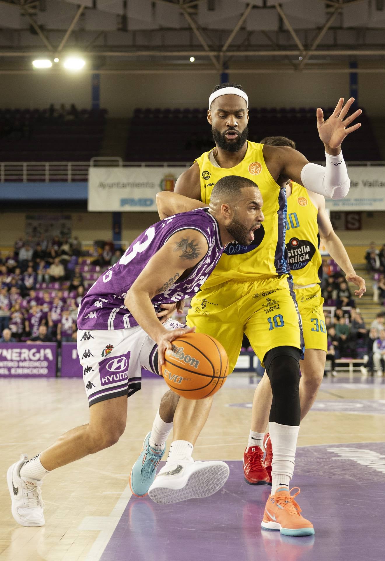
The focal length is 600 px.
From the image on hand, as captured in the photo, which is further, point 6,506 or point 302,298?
point 302,298

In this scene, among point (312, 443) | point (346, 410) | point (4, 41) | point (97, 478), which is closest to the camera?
point (97, 478)

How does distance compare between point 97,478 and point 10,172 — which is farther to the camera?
point 10,172

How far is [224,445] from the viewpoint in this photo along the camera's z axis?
17.8 feet

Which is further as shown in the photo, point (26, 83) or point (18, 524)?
point (26, 83)

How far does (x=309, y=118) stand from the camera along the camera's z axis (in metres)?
26.3

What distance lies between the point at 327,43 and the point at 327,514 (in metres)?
24.1

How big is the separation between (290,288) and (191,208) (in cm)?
86

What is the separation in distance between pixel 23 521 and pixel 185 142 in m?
23.8

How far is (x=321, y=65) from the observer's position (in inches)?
1053

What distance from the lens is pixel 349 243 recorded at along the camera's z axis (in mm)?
25469

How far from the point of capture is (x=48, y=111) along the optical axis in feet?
89.2

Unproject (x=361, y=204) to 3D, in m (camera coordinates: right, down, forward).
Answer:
(5.95, -2.66, 21.06)

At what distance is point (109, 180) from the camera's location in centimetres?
2131

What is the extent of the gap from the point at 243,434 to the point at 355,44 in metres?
22.0

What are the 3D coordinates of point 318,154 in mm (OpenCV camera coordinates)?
(5138, -5150, 24531)

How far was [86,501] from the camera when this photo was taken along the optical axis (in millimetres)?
3594

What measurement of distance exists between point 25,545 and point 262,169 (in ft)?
8.07

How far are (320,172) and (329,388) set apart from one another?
30.0 ft

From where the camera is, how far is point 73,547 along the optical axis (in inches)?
110

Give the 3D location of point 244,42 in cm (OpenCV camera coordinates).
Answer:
(198, -904, 2281)

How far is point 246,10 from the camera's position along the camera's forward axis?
1934 cm

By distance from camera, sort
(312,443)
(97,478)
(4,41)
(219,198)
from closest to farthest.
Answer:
(219,198)
(97,478)
(312,443)
(4,41)
